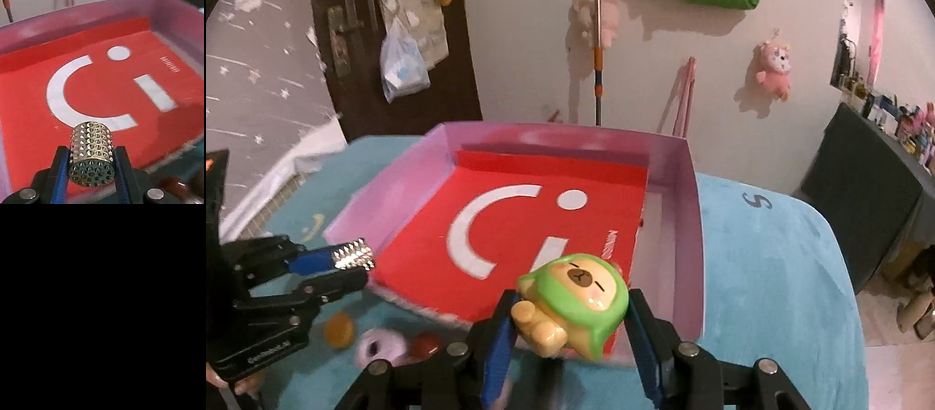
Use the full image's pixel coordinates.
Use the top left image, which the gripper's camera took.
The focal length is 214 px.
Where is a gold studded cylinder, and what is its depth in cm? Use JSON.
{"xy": [91, 155], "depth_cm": 10.5}
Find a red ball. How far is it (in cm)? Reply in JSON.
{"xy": [175, 186], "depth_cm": 14.7}
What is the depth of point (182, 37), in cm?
31.5
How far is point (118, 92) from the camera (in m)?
0.251
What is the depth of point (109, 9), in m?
0.303
